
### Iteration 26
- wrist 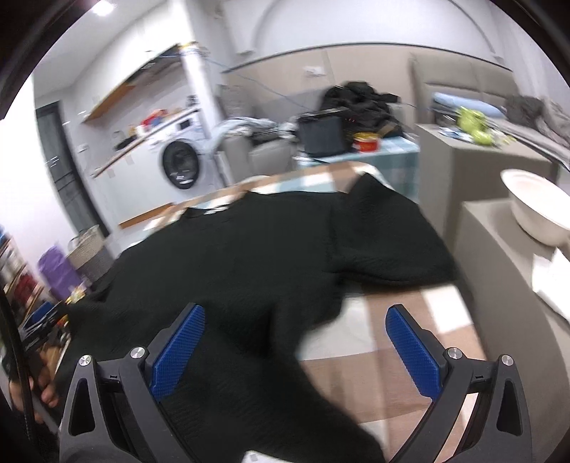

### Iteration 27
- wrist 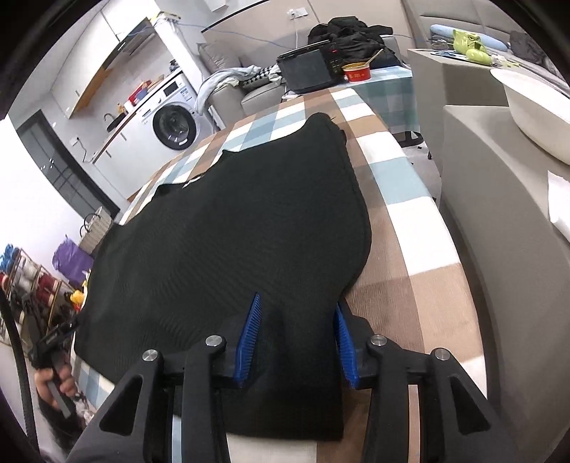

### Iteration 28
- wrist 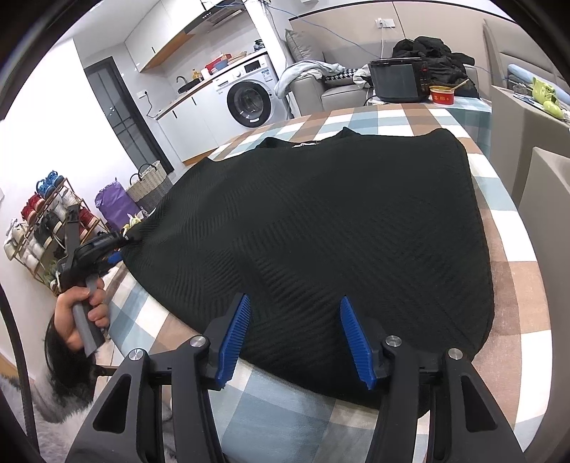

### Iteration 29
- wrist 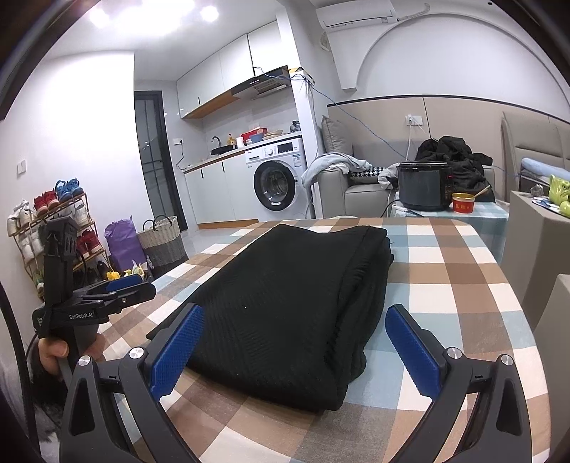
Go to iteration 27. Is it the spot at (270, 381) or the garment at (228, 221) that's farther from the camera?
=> Probably the garment at (228, 221).
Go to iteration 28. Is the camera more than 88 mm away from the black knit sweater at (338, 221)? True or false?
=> true
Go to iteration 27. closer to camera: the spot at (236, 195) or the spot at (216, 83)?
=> It's the spot at (236, 195).
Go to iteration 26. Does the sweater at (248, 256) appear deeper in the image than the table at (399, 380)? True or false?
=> true
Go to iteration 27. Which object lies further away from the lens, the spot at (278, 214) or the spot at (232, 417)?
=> the spot at (278, 214)
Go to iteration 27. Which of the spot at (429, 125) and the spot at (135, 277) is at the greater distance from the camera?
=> Farther: the spot at (429, 125)
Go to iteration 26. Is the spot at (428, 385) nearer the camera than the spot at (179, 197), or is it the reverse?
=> The nearer one is the spot at (428, 385).
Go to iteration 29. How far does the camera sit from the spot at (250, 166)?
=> Close to 2265 mm.
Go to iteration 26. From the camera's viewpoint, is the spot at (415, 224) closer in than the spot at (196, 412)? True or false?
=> false
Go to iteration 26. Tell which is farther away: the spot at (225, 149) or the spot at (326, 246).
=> It would be the spot at (225, 149).
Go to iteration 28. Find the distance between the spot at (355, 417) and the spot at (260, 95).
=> Around 2156 mm.
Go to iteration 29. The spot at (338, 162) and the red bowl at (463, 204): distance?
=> Best guess: 1138 mm.
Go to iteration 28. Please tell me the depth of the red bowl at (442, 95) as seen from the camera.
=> About 599 mm.
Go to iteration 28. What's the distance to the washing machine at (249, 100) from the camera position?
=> Somewhere near 1769 mm.
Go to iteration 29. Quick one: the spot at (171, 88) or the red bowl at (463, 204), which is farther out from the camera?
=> The spot at (171, 88), it's more distant.
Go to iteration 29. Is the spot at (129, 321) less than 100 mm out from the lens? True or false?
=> false
